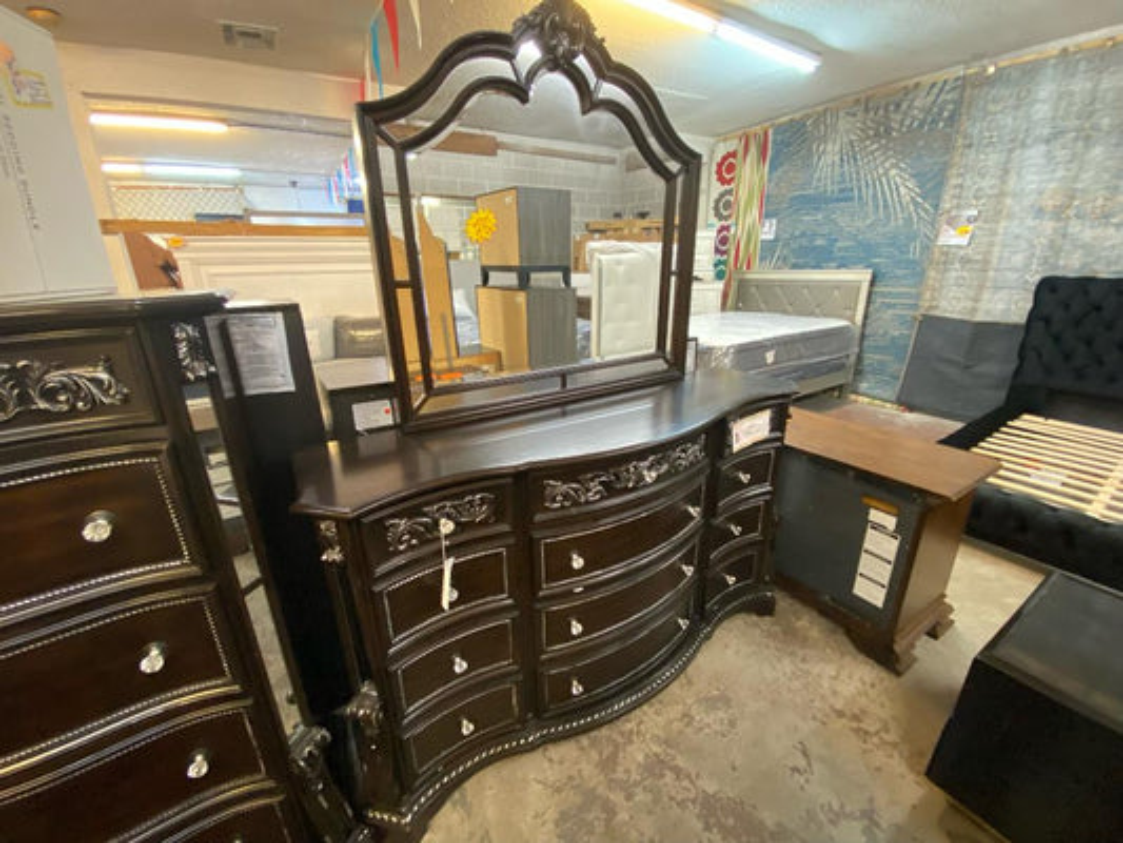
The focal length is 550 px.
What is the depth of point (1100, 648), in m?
1.544
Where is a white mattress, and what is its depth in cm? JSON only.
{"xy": [772, 342], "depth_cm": 387.4}
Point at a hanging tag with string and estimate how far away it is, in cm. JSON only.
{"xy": [445, 563], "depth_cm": 145.2}
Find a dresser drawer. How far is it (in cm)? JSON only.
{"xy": [614, 477], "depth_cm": 160.2}
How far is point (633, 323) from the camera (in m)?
2.111
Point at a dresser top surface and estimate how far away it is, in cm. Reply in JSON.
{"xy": [517, 443], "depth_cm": 158.6}
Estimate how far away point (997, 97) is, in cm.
372.1
